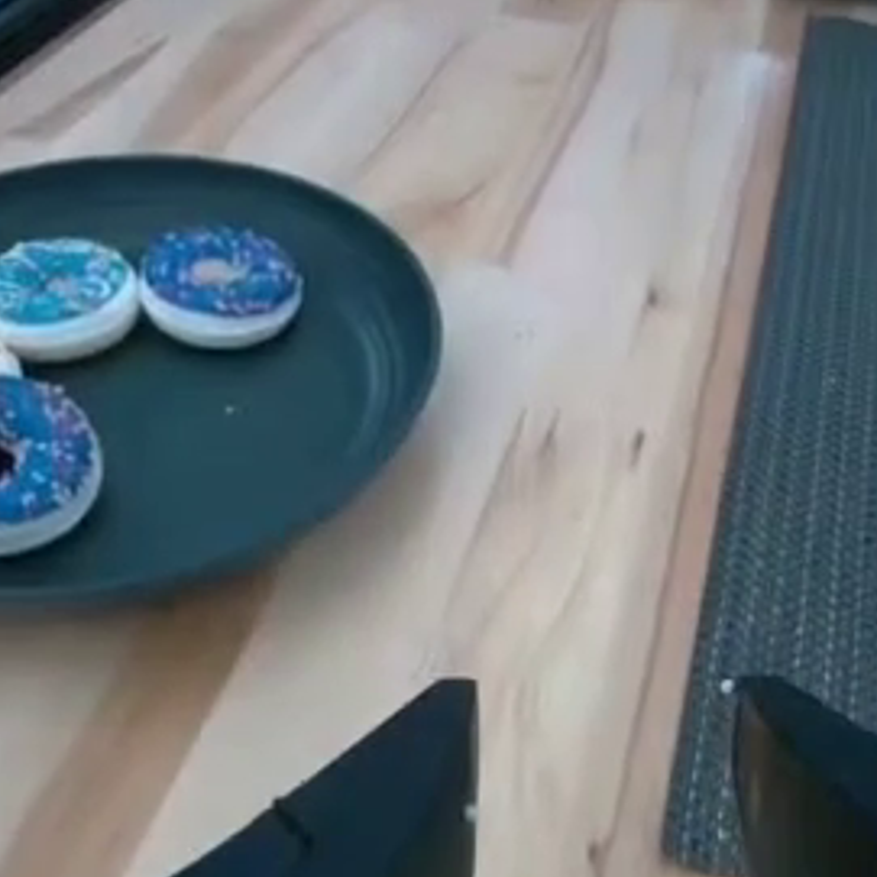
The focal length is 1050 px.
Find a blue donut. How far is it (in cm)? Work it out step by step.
Position in the image: (221, 273)
Endpoints: (144, 271), (299, 271)
Apparent span = 299 − 144 = 155 px
Actual span ≈ 4.7 cm
Depth = focal length × actual span / apparent span = 1050 × 4.7 / 155 = 31.8 cm
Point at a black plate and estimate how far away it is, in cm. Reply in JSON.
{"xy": [247, 435], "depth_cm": 30.1}
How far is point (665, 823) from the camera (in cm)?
23.3
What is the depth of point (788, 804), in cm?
8.8
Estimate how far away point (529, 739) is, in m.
0.246
